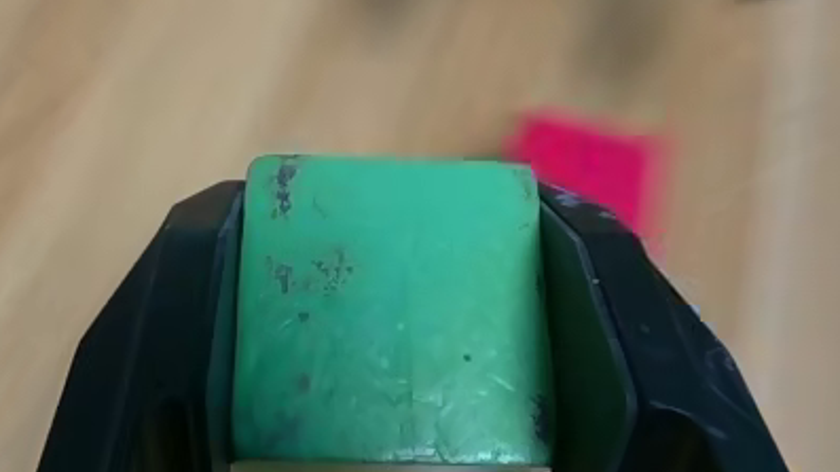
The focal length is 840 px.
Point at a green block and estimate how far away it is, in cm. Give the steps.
Pixel: (392, 286)
Edges: (391, 465), (400, 160)
Apparent size = sqrt((400 - 391)^2 + (465 - 160)^2) = 305 px
True size: about 3.8 cm
Depth = focal length * true size / apparent size = 840 * 3.8 / 305 = 10.5 cm
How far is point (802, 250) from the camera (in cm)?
24.0
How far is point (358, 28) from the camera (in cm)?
28.6
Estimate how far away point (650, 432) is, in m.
0.077
